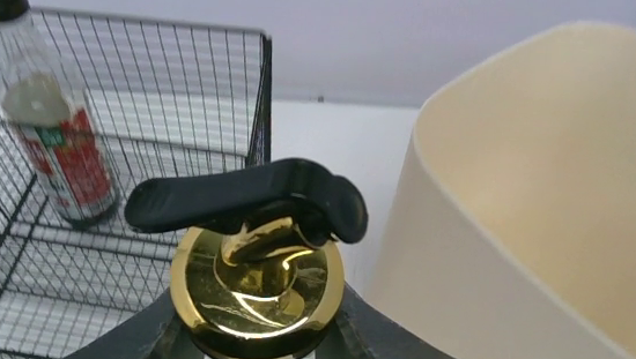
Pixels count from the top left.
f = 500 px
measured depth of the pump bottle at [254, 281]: 108 mm
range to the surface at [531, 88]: 369 mm
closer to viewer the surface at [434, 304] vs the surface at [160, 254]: the surface at [434, 304]
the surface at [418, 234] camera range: 301 mm
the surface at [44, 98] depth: 356 mm
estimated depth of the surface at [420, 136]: 290 mm
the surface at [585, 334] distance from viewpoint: 226 mm
